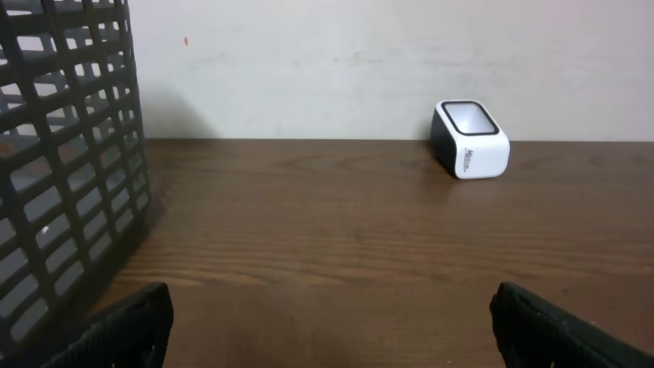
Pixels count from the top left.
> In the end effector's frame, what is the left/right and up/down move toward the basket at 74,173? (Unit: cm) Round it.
left: 19 centimetres, then down: 3 centimetres
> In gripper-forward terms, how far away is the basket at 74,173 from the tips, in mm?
152 millimetres
